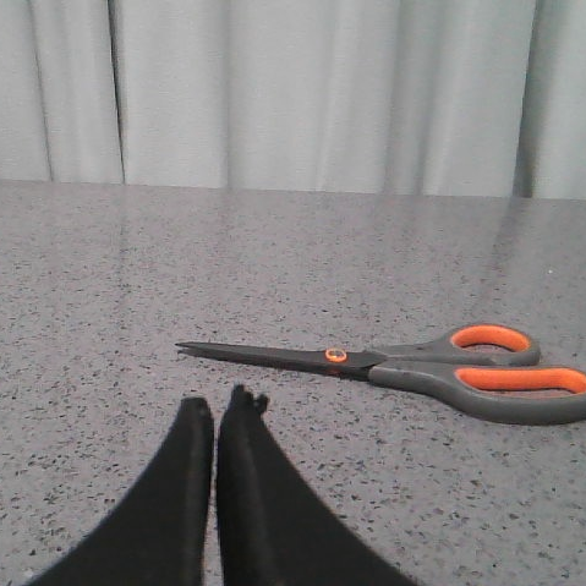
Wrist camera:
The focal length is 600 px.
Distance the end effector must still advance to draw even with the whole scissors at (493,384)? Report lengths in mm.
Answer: 155 millimeters
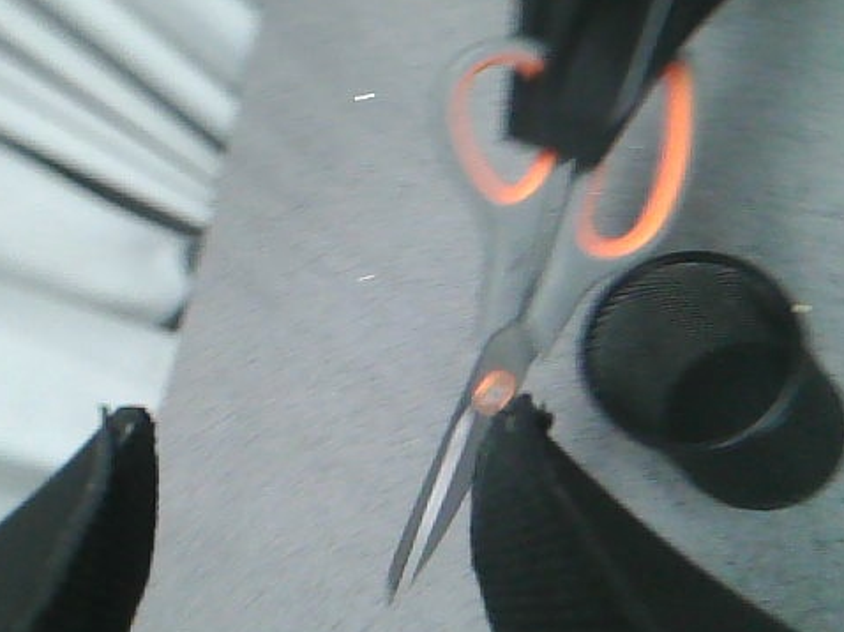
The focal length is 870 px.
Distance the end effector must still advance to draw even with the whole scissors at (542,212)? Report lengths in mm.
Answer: 146 millimeters
